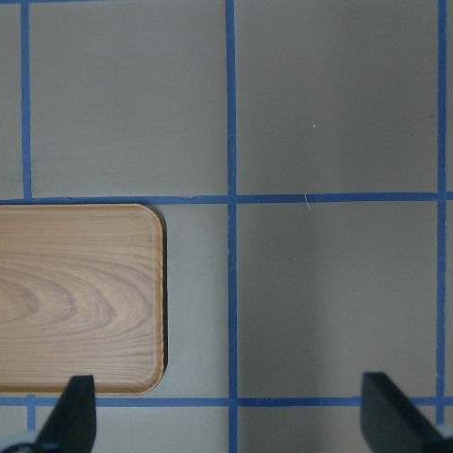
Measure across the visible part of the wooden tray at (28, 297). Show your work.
Actual size ≈ 22.3 cm
Edges: (33, 206), (33, 392)
Apparent size = 392 - 206 = 186 px
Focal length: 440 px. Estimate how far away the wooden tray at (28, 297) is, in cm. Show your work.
Distance = focal length * actual size / apparent size = 440 * 22.3 / 186 = 52.8 cm
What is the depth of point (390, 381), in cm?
13.8
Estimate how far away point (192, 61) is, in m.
0.514
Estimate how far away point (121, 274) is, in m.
0.519
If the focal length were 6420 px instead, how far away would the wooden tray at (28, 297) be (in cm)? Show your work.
Distance = focal length * actual size / apparent size = 6420 * 22.3 / 186 = 769.7 cm
